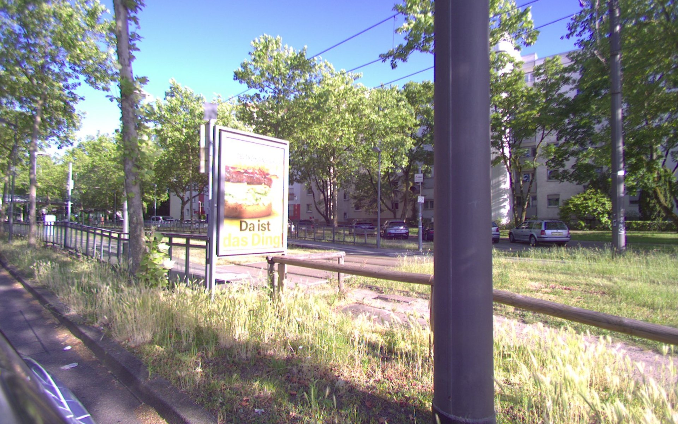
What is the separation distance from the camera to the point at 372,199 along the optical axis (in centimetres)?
4644

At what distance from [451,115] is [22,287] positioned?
9.17 m

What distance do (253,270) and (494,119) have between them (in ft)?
27.8

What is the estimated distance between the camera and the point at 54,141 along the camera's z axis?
25.6 meters

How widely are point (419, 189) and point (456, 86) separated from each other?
1826 inches

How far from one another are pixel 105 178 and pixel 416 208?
42771 millimetres

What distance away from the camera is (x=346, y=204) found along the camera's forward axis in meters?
53.8

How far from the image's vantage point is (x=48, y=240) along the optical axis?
1425 centimetres

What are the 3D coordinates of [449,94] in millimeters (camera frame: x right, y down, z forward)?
(662, -647, 2015)

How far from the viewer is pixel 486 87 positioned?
193 centimetres

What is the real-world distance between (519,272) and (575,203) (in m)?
29.7

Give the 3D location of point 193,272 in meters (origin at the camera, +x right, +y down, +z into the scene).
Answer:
(-3.53, 1.50, 8.89)

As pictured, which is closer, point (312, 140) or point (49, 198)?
point (312, 140)

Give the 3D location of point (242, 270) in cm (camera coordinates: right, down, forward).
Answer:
(-247, 156, 950)

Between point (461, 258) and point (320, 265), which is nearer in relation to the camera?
point (320, 265)

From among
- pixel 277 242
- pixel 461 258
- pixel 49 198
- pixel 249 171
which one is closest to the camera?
pixel 249 171

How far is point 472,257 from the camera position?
11.1 meters

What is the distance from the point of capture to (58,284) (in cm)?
684

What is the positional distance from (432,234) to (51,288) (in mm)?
20795

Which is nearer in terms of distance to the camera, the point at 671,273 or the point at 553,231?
the point at 671,273

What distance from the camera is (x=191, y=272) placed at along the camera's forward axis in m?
8.83

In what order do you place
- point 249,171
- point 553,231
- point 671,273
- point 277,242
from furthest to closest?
point 553,231, point 671,273, point 277,242, point 249,171

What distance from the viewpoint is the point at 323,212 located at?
51351 millimetres
